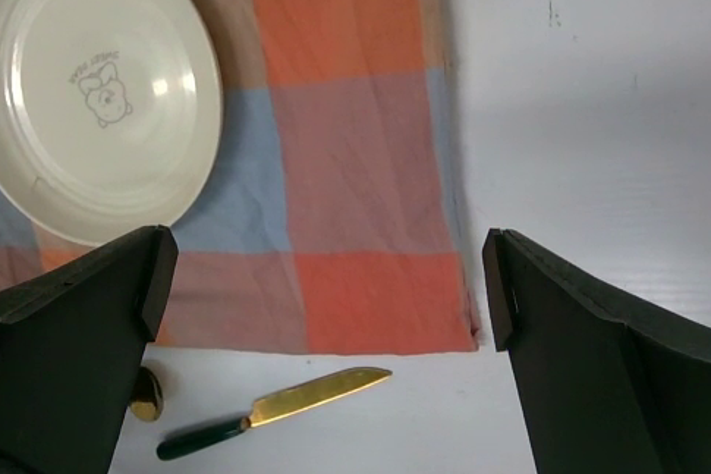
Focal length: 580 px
How long is a straight line from the fingertips to the checked cloth at x=336, y=40?
=> About 19 cm
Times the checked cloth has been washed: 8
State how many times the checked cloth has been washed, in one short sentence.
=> The checked cloth has been washed 8 times.
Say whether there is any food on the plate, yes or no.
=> No, it's empty.
How far must the end effector move forward until its tips are level with the knife at x=279, y=408?
=> About 4 cm
In image terms, is the knife at x=279, y=408 left of the end effector? Answer yes or no.
=> Yes
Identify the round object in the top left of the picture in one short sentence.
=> It is a cream-colored plate with a small bear drawing on it.
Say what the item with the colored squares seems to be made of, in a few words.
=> Woven fabric
The plate at x=88, y=84: nearer than 40 cm to the end effector's fingertips? Answer yes or no.
=> Yes
